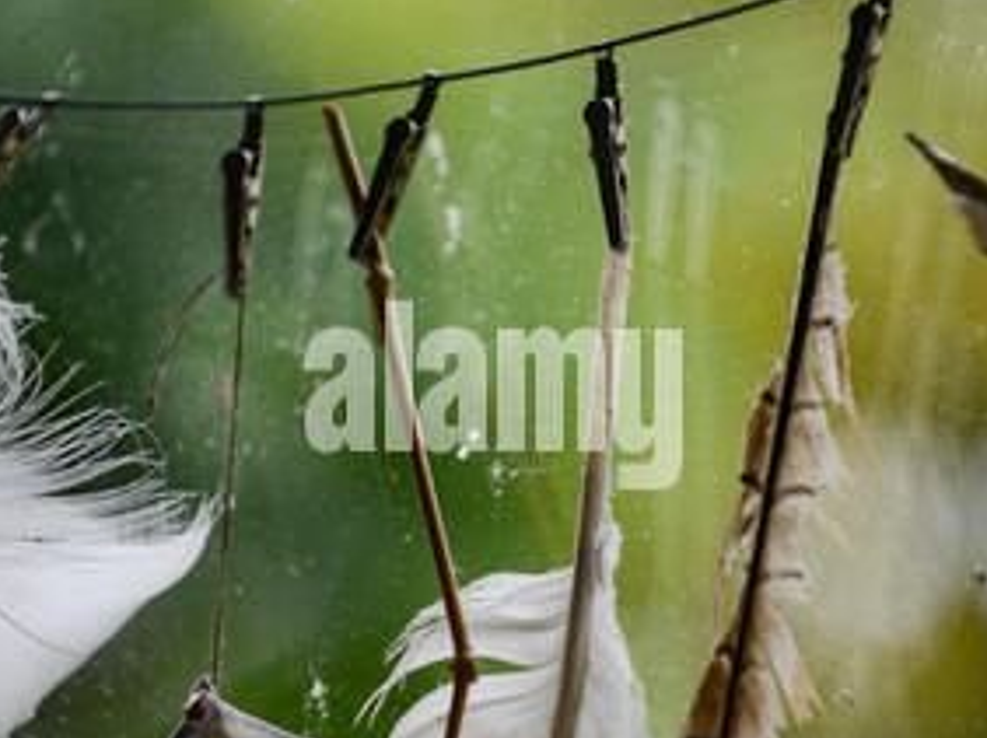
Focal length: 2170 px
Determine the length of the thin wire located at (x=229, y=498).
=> 0.070 m
